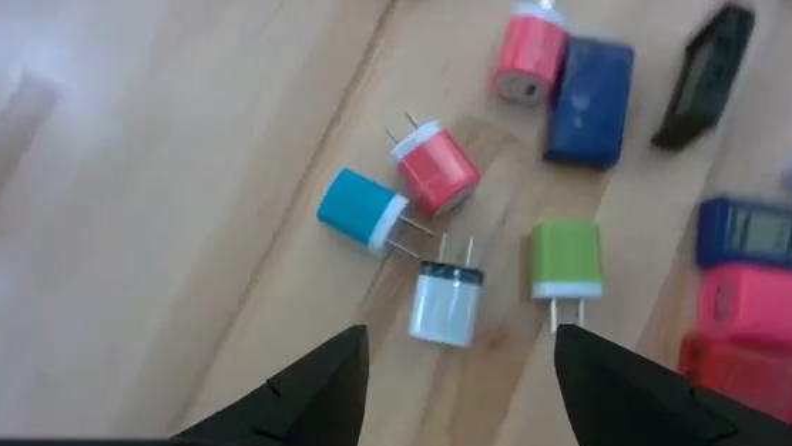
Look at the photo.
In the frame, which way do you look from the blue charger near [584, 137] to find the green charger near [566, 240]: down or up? Down
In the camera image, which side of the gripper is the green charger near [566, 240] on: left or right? Right
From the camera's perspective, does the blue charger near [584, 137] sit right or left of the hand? Right
